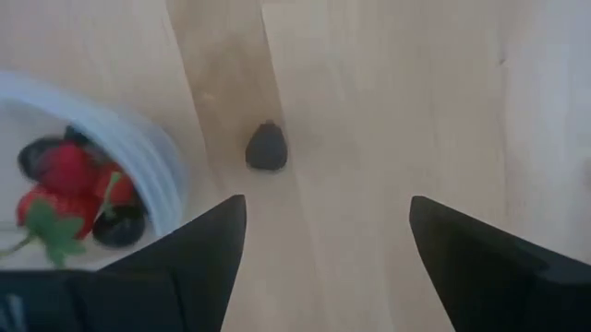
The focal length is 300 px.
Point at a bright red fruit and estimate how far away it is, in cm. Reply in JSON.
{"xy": [68, 176], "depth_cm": 13.6}
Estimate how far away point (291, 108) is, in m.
0.17
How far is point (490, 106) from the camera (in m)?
0.19
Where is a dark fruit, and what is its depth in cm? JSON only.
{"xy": [117, 230], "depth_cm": 15.0}
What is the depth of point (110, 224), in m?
0.15
